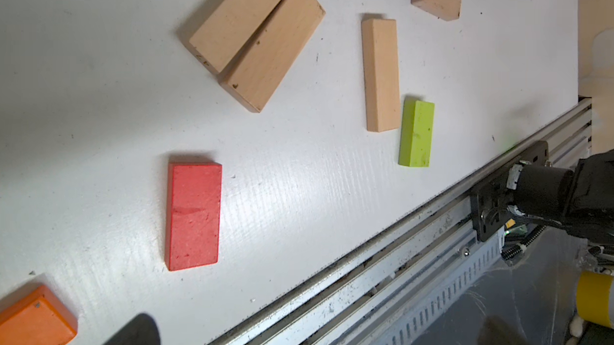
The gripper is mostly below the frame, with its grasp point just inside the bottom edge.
- fingers to the red block @ 194,180 forward along the tool axis: 10.5 centimeters.
- required lateral move for the lime green block @ 417,110: Right.
- left/right shift for the red block @ 194,180: 7.4 centimeters left.
